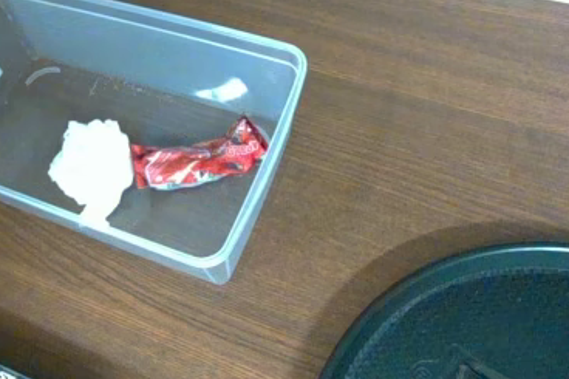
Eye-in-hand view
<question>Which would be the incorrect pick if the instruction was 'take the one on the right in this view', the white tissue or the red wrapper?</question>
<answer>The white tissue</answer>
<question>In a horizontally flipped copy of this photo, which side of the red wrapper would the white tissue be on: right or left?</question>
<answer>Right</answer>
